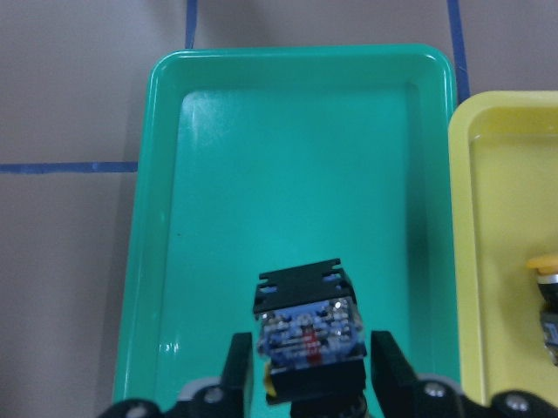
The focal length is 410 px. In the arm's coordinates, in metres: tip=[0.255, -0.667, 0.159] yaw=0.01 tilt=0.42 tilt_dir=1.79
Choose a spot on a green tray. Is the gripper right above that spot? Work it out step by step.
Green tray: pixel (261, 173)
Where the gripper would land: (310, 354)
Gap right in the image ≈ -0.041 m
Gap up in the image ≈ 0.137 m
Image right, in the arm's axes = (cos(yaw), sin(yaw)) = (cos(0.01), sin(0.01)) = (1.000, 0.010)
Image up, in the arm's axes = (-sin(yaw), cos(yaw)) = (-0.010, 1.000)
Move = gap right · image right + gap up · image up = -0.041 · (1.000, 0.010) + 0.137 · (-0.010, 1.000) = (-0.042, 0.137) m
New position = tip + move = (0.255, -0.667) + (-0.042, 0.137) = (0.213, -0.530) m
Distance to move = √((-0.042)² + 0.137²) = 0.143 m
Lined up (within 0.02 m)? 0.143 ≥ 0.02, so no
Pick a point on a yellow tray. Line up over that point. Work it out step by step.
Yellow tray: pixel (488, 262)
Where the gripper would land: (310, 354)
Gap right in the image ≈ 0.133 m
Gap up in the image ≈ 0.056 m
Image right, in the arm's axes = (cos(yaw), sin(yaw)) = (cos(0.01), sin(0.01)) = (1.000, 0.010)
Image up, in the arm's axes = (-sin(yaw), cos(yaw)) = (-0.010, 1.000)
Move = gap right · image right + gap up · image up = 0.133 · (1.000, 0.010) + 0.056 · (-0.010, 1.000) = (0.132, 0.057) m
New position = tip + move = (0.255, -0.667) + (0.132, 0.057) = (0.387, -0.610) m
Distance to move = √(0.132² + 0.057²) = 0.144 m
Lined up already (within 0.02 m)? 0.144 ≥ 0.02, so no
